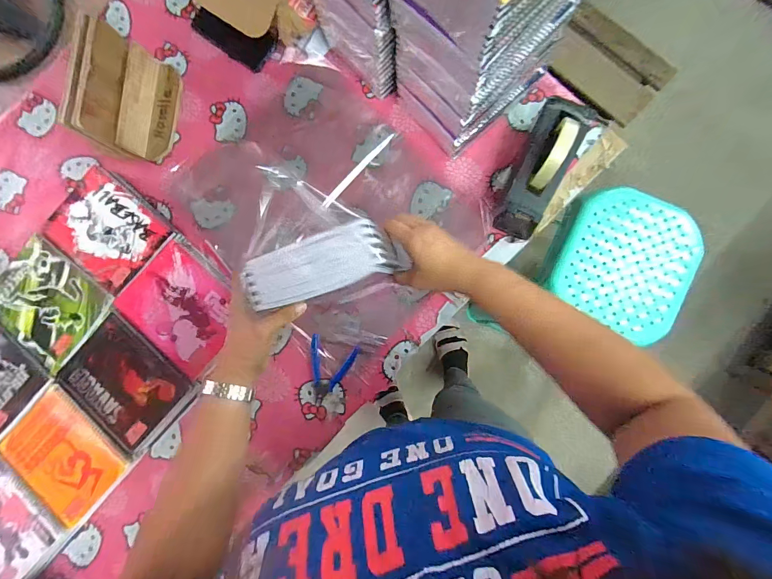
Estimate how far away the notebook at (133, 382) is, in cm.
60.7
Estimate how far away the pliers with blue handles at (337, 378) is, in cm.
63.0
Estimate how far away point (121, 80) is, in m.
0.565
